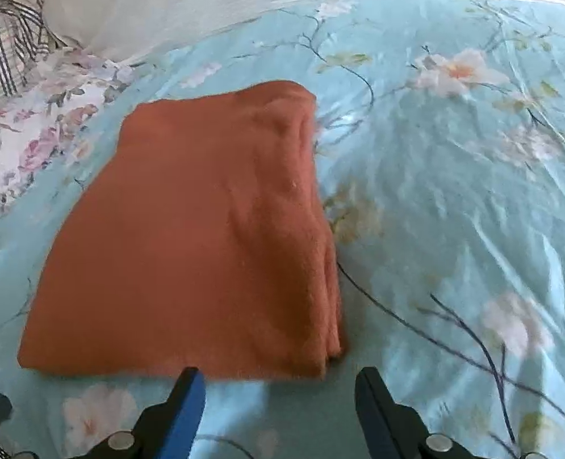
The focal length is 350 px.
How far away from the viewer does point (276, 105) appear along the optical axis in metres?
0.267

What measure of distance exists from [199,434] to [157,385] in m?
0.039

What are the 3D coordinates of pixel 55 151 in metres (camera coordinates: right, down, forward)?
(-0.430, -0.169, 0.564)

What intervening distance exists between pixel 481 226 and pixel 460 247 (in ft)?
0.057

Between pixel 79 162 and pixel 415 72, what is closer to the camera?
pixel 415 72

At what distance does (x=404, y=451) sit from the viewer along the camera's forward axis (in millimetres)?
65

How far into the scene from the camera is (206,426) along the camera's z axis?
0.149m

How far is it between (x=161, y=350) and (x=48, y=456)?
5.52 inches

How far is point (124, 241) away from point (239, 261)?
0.084 meters

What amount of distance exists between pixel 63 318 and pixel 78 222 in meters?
0.076

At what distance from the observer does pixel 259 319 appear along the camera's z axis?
14.9 cm

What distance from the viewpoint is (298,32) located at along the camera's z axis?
45.3 cm

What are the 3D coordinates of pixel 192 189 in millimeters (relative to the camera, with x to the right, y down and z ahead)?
(-56, -26, 215)

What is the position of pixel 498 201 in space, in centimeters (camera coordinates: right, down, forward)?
(11.1, -1.9, 15.7)

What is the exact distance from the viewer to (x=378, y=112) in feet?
0.944

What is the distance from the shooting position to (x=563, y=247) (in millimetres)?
122

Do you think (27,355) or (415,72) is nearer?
(27,355)

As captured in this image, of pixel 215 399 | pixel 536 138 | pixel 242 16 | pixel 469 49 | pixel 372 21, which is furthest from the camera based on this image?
pixel 242 16

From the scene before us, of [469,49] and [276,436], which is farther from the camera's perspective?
[469,49]

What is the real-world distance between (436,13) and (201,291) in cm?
45.7

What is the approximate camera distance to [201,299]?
0.546 ft

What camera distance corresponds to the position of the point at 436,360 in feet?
0.389

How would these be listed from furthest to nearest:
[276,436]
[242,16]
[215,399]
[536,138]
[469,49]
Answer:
[242,16] > [469,49] > [536,138] > [215,399] > [276,436]
